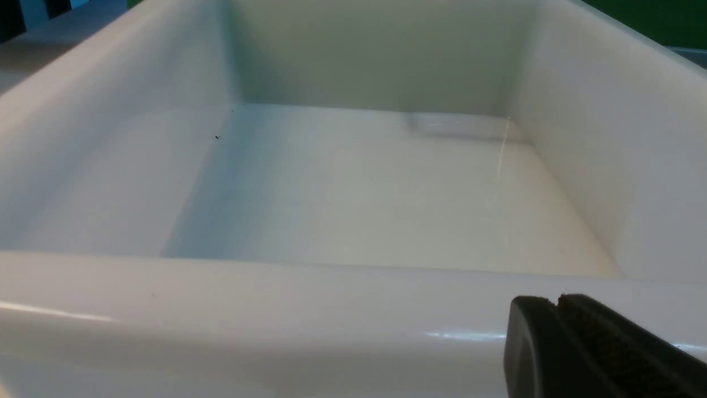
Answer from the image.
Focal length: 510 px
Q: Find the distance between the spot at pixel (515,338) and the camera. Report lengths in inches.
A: 4.3 inches
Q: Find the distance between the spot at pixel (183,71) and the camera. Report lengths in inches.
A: 15.9 inches
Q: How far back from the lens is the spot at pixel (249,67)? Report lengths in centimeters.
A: 56.1 centimeters
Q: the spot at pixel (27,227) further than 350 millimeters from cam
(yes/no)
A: no
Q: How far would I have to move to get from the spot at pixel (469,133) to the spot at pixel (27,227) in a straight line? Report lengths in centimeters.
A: 44.5 centimeters
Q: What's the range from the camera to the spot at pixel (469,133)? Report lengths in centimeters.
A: 56.2 centimeters
